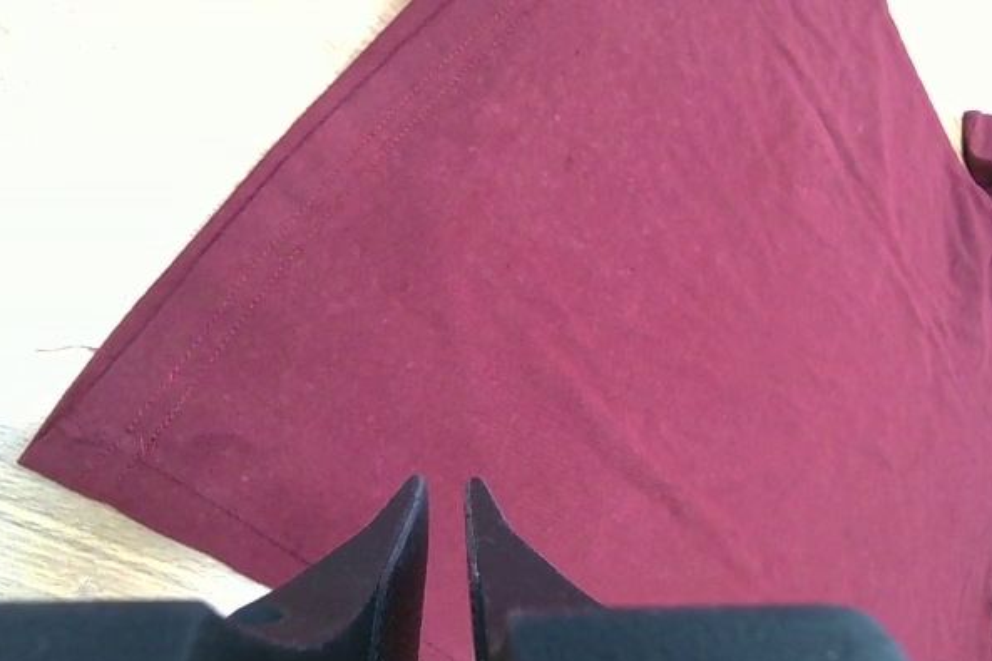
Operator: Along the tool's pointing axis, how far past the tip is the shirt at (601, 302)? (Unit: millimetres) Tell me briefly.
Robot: Roughly 133 millimetres ahead of the tips.
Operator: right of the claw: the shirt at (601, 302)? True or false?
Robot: true
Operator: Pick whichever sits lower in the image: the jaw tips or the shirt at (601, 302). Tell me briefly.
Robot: The jaw tips are lower in the image.
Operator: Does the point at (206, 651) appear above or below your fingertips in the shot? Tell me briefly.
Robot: The point at (206, 651) appears below the fingertips in the shot.
